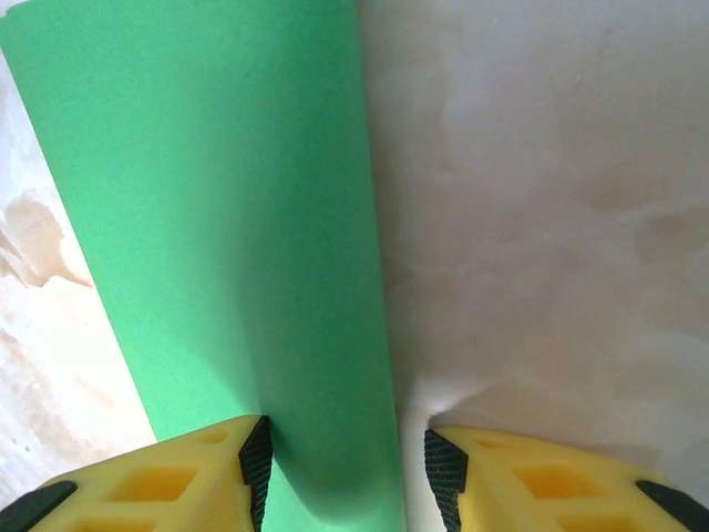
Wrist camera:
Estimate depth: the spot at pixel 388,273. A rough figure will do.
0.07 meters
Estimate depth: the spot at pixel 559,49. A rough figure will do.
0.05 meters
Estimate depth: the spot at pixel 95,217. A rough figure will do.
0.10 meters
